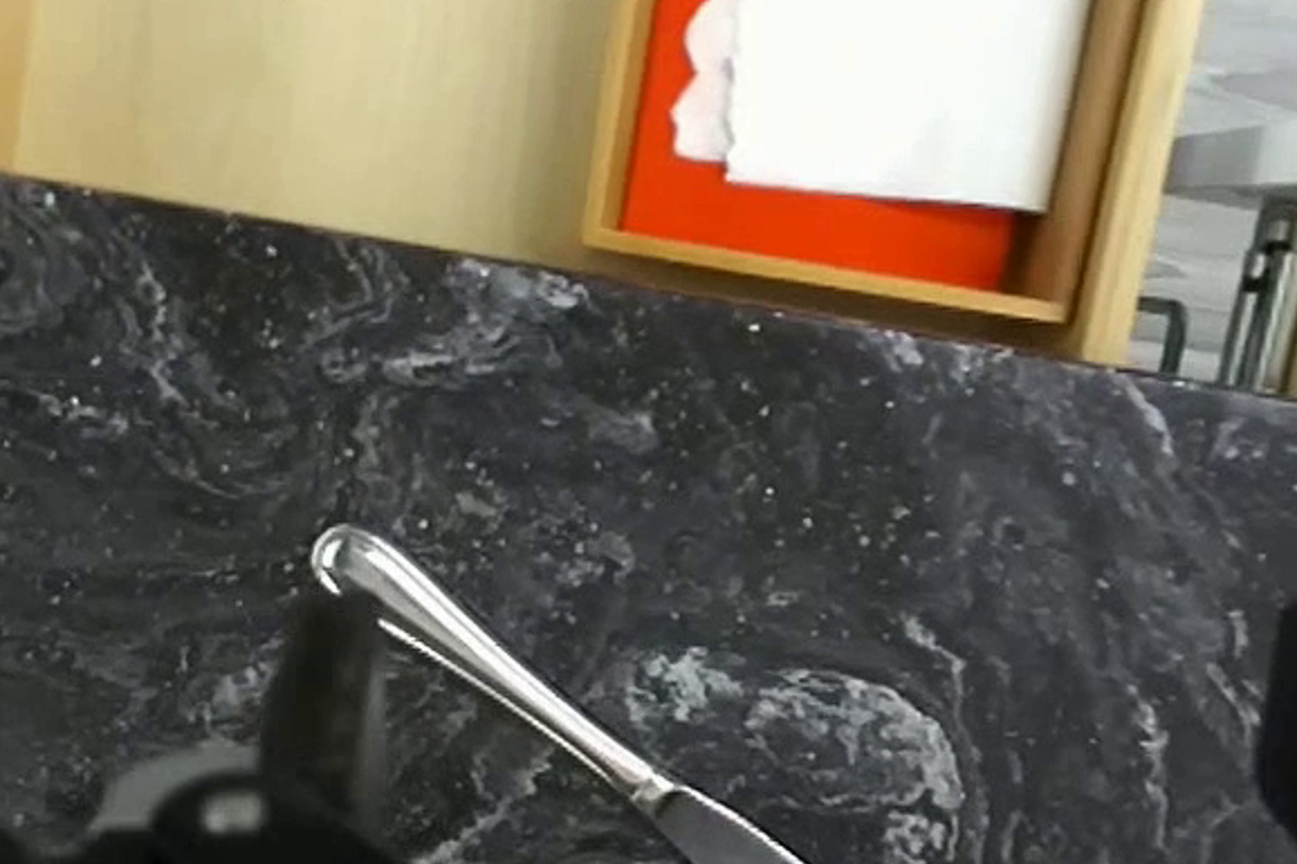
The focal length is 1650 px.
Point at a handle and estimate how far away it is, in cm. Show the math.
Location: (476, 651)
Edge pixels: (319, 539), (671, 783)
Apparent size = √((671 - 319)² + (783 - 539)²) = 428 px
Real size ≈ 11.3 cm
Distance = focal length × real size / apparent size = 1650 × 11.3 / 428 = 43.6 cm
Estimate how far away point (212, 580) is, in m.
0.439
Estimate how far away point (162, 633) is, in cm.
44.3
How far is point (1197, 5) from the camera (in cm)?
47.8
